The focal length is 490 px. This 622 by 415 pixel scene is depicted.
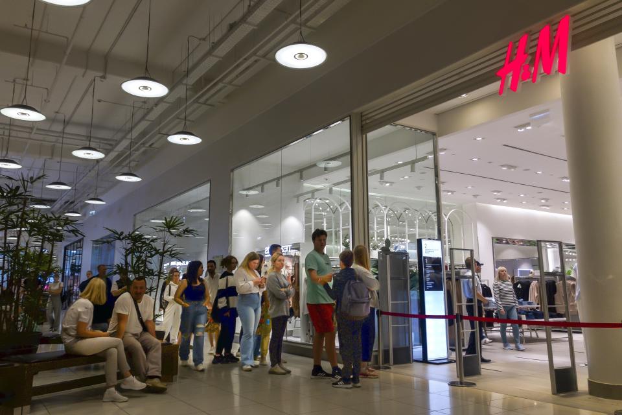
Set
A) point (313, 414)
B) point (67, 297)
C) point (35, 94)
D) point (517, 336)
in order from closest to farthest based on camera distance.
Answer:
point (313, 414), point (517, 336), point (35, 94), point (67, 297)

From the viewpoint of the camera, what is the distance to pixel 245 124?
32.9 ft

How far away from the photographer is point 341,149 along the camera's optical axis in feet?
24.0

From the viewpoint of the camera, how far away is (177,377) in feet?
17.9

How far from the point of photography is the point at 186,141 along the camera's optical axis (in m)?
8.82

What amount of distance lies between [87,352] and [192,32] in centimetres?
629

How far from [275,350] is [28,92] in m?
9.51

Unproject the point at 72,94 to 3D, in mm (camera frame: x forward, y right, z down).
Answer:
(11680, -5637, -2654)

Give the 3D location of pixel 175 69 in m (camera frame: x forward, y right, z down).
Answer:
(10.45, -2.85, -2.92)

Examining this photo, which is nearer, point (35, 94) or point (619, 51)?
point (619, 51)

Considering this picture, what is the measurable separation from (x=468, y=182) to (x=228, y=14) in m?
7.98

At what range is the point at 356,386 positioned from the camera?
4.97 metres

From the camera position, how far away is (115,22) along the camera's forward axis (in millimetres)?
8578

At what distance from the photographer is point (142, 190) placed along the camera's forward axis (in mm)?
16266

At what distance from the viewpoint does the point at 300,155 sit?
829 centimetres

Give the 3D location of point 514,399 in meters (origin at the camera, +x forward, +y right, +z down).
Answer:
(4.48, 1.85, 1.74)

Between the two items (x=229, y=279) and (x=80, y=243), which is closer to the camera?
(x=229, y=279)

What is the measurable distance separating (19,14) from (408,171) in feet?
23.0

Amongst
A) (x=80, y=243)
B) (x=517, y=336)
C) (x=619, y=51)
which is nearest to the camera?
(x=619, y=51)

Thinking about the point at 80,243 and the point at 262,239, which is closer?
the point at 262,239

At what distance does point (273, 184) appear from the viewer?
9031 mm

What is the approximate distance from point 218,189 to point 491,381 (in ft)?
23.6

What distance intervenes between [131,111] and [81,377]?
28.2 ft
